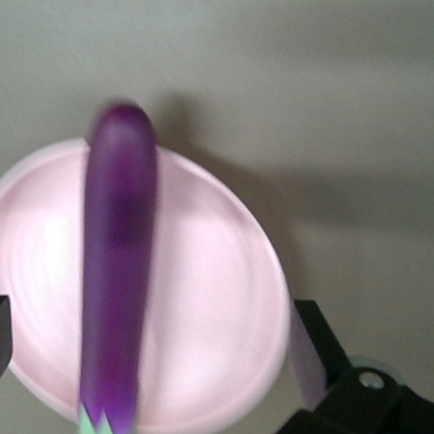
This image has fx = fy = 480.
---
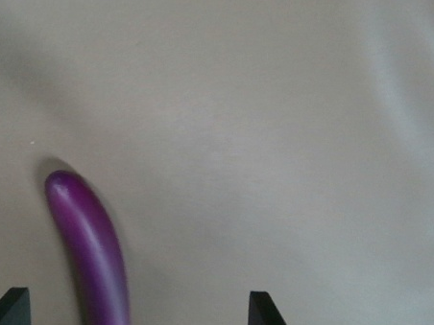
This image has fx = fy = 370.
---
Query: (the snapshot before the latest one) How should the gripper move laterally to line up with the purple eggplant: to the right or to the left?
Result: left
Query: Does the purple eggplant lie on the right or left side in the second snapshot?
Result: left
